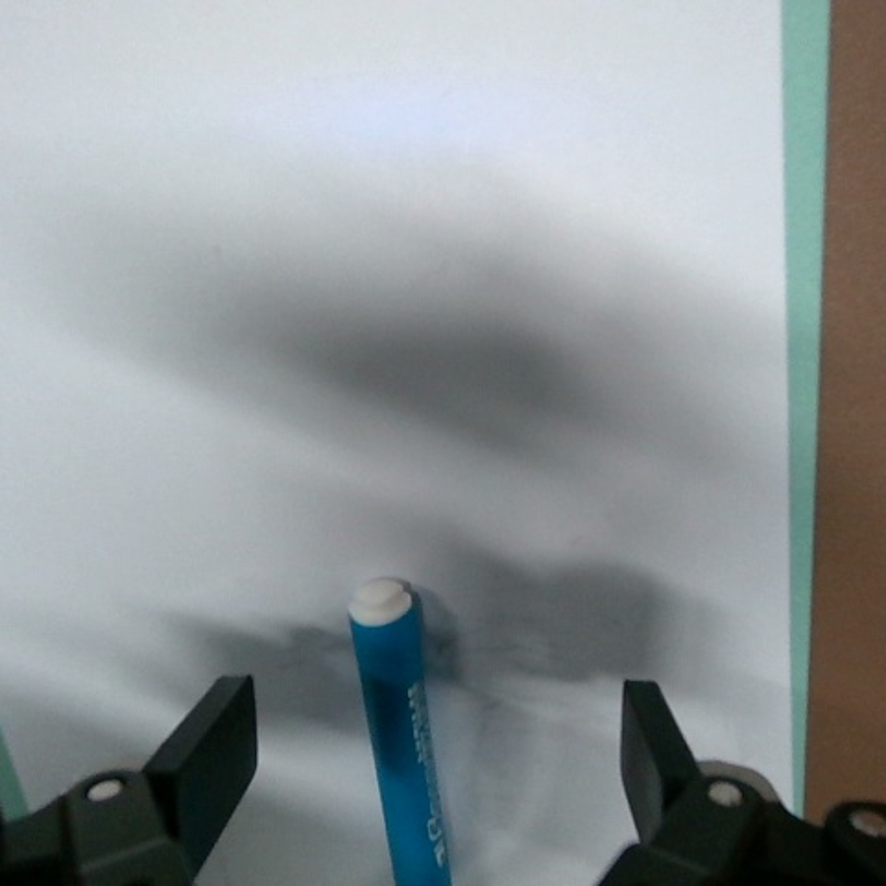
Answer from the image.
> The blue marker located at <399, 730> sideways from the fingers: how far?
Left 12 millimetres.
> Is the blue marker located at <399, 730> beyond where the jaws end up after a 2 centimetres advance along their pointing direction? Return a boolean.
False
